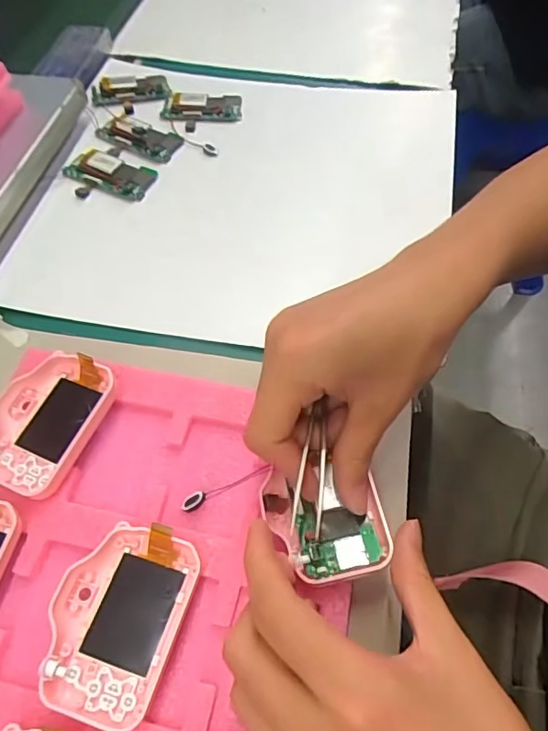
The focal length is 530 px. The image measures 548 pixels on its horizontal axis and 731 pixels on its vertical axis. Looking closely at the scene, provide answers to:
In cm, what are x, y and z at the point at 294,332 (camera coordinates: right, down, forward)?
(1.0, -1.5, 24.8)

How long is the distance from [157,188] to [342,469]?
0.974 feet

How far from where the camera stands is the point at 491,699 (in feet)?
0.67

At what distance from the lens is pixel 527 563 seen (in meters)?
0.37

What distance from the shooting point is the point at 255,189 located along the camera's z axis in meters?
0.48

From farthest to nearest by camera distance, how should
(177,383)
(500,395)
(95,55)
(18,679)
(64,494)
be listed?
(500,395) > (95,55) > (177,383) > (64,494) > (18,679)

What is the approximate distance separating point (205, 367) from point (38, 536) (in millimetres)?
142

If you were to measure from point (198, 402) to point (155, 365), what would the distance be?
0.06m

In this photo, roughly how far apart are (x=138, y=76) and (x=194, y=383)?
13.88 inches

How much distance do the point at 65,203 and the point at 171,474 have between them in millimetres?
251

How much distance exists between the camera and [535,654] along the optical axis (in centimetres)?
33.9

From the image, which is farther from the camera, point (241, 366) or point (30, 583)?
point (241, 366)

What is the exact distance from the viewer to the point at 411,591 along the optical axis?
0.790 ft

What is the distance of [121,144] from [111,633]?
38.9 cm

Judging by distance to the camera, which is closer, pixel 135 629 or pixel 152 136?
pixel 135 629

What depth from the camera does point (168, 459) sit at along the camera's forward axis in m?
0.32

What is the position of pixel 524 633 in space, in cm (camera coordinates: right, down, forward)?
(17.1, 18.3, 35.4)

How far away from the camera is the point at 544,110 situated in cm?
93.5

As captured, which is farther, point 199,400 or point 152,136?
point 152,136

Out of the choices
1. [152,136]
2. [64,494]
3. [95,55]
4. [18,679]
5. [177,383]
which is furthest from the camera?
[95,55]

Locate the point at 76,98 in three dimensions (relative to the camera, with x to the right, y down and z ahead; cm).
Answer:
(-16.7, -22.6, 45.2)

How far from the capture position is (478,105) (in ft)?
3.03

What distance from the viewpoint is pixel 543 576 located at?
1.189ft
